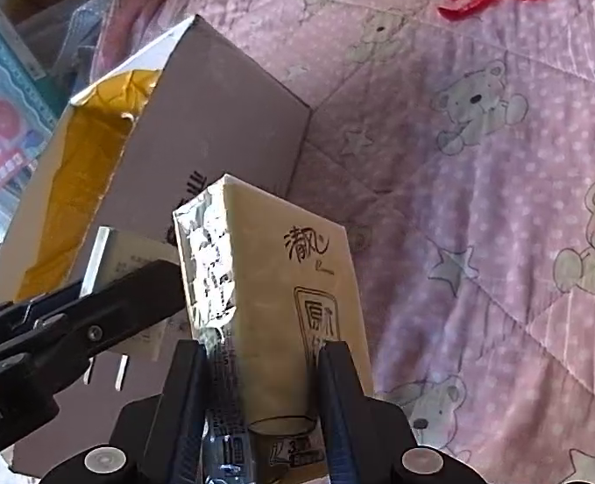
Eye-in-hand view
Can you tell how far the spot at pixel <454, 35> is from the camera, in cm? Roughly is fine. Somewhere near 33 centimetres.
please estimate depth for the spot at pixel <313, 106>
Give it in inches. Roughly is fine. Roughly 16 inches.
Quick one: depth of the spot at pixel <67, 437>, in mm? About 264 millimetres from the camera.
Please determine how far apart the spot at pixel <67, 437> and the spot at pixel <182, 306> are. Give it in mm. Just about 146 millimetres.
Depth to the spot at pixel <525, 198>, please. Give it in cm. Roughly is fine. It's 25 centimetres away.
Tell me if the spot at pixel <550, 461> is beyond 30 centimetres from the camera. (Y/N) N
